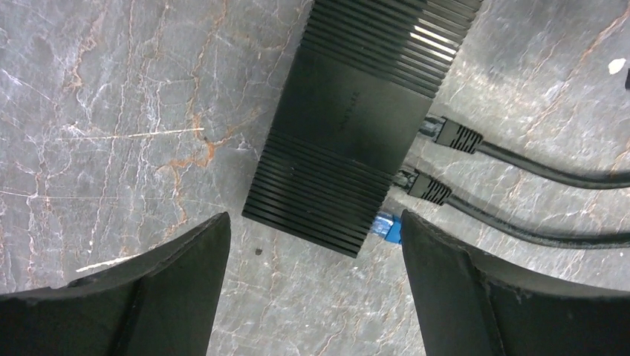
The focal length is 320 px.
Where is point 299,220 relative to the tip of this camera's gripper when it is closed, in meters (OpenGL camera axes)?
(-0.009, -0.003, -0.016)

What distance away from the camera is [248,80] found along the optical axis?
0.17 m

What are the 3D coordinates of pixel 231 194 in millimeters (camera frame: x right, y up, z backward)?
(-54, -9, -195)

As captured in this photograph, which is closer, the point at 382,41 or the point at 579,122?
the point at 382,41

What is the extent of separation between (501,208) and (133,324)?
186 mm

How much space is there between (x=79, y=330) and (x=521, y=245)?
213 millimetres

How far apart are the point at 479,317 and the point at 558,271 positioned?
6.35 inches

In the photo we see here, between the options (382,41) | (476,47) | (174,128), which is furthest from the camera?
(174,128)

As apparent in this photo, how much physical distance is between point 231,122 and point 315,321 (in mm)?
144

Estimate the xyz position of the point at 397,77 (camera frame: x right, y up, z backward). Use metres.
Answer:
(0.034, 0.045, -0.141)

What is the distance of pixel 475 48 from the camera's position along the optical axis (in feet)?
0.52

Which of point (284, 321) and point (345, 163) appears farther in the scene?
point (284, 321)

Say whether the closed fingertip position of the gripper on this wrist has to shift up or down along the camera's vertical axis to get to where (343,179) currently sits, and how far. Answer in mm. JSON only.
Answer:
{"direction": "up", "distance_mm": 18}

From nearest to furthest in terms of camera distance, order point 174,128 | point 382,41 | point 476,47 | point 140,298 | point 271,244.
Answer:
point 140,298
point 382,41
point 476,47
point 174,128
point 271,244

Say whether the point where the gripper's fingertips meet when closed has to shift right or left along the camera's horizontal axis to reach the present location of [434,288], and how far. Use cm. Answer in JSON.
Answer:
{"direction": "right", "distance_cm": 4.0}

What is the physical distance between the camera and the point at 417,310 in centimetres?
12.5

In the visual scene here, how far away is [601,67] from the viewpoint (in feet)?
0.52

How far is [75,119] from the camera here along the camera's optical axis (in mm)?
186

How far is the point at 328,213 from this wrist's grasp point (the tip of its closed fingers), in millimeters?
16

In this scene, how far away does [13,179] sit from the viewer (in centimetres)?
20.2

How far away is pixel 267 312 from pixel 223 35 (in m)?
0.18

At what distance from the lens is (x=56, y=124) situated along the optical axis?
188 mm

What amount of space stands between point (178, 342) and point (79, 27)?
0.567ft

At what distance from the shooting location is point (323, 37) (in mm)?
138

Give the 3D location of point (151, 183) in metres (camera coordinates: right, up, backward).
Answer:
(-0.104, -0.002, -0.196)

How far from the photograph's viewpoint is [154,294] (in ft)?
0.26

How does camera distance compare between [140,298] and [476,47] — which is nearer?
[140,298]
